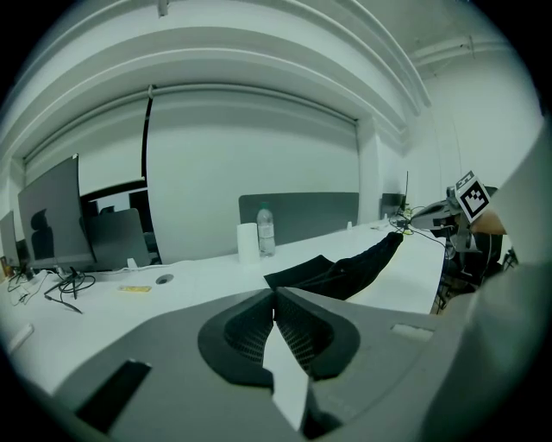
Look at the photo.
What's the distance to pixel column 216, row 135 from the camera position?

645 millimetres

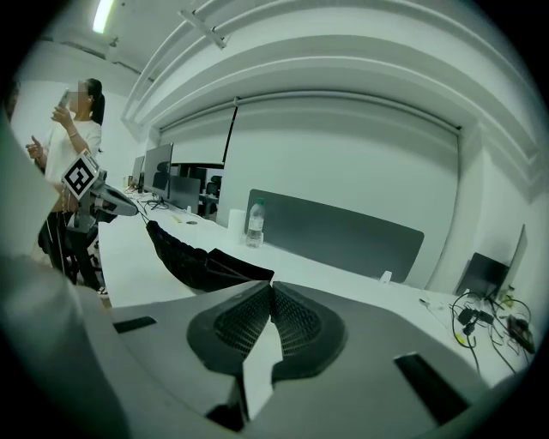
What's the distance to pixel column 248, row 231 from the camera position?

562 millimetres

